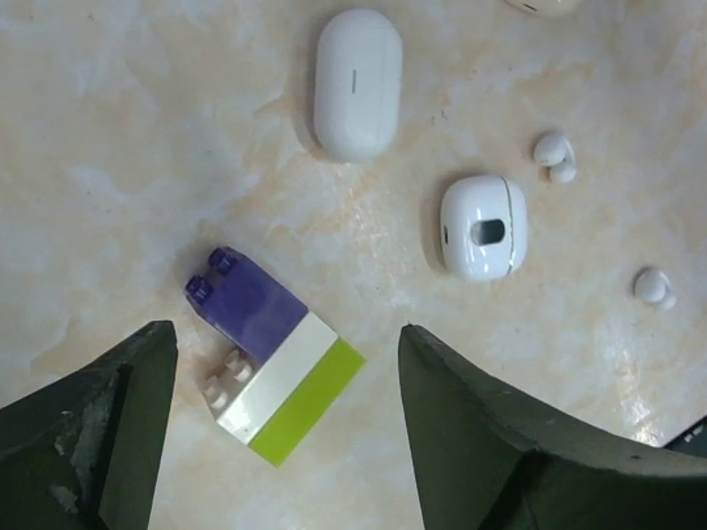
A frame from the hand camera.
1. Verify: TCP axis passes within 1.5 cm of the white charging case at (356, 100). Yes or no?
No
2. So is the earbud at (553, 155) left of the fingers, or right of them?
Right
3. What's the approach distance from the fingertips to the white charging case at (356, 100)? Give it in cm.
~13.5 cm
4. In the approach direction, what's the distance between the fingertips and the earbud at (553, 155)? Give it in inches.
~6.1 in
